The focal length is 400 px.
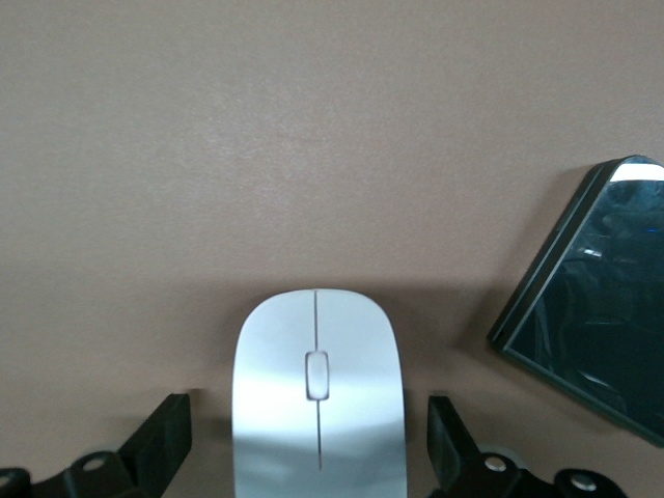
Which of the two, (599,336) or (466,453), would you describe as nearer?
(466,453)

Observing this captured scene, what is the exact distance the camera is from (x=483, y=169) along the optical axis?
14.9 cm

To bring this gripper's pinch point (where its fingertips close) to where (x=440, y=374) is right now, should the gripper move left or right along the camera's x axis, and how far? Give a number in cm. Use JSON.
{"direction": "right", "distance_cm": 5.1}

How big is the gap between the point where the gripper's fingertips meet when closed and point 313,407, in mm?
35

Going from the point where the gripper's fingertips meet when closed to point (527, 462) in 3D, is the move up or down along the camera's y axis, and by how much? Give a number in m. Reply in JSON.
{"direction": "down", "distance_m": 0.020}

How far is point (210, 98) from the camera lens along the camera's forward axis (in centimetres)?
14.5

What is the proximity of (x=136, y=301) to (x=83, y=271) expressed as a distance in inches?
0.88

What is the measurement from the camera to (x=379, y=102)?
0.480ft

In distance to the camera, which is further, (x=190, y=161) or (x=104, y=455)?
(x=190, y=161)

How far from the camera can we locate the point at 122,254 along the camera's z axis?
0.148 m

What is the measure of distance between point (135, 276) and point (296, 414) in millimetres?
78

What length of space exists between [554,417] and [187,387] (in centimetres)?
14.2

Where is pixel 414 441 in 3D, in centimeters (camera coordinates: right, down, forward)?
(3.1, 7.4, 15.7)

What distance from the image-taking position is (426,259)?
0.495 ft

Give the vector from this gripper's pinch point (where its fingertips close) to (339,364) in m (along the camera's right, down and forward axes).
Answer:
(0.012, -0.025, -0.029)

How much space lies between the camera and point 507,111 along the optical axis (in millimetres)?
148

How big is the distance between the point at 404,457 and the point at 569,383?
0.221ft

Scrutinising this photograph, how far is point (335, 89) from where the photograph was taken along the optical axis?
0.146 metres

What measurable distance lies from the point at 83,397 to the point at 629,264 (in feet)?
0.678

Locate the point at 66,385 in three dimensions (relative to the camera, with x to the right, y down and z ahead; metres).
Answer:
(-0.101, 0.050, 0.150)

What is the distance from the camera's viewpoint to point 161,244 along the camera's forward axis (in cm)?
14.8

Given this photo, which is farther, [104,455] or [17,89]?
[17,89]

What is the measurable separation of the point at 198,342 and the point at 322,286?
0.167 feet

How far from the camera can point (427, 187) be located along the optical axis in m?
0.149

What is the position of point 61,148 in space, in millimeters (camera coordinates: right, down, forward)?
(-100, -38, 145)
